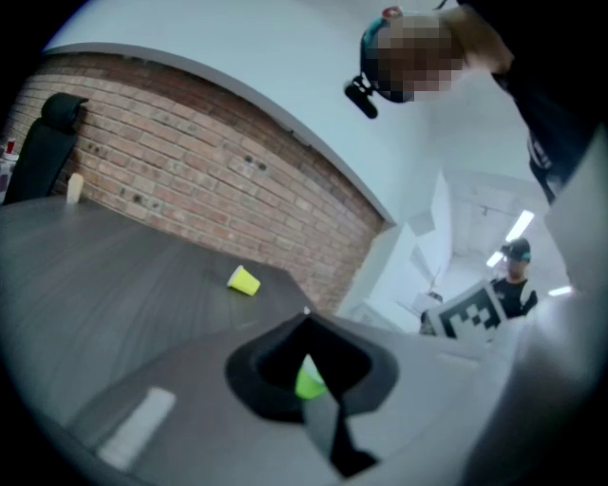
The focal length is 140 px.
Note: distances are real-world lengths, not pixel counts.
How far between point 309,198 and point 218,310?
0.644 meters

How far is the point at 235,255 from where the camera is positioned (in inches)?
24.93

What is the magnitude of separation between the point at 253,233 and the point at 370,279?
0.941 metres

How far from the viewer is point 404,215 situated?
100.2cm

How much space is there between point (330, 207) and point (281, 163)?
0.368 m

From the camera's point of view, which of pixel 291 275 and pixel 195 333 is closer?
pixel 195 333

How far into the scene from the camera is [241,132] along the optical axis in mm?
492

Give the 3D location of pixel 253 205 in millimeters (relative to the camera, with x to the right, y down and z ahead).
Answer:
(-235, -173, 617)

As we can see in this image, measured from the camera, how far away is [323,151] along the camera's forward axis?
2.043ft

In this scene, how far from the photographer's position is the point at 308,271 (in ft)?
2.928

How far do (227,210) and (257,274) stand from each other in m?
0.308

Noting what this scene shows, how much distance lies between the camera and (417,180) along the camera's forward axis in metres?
0.967

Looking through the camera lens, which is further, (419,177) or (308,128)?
(419,177)

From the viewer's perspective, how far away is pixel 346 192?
85.1 cm

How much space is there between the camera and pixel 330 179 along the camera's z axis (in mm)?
770

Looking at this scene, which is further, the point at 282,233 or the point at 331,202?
the point at 331,202

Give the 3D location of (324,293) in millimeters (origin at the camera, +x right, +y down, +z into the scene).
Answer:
(145, 377, 1036)
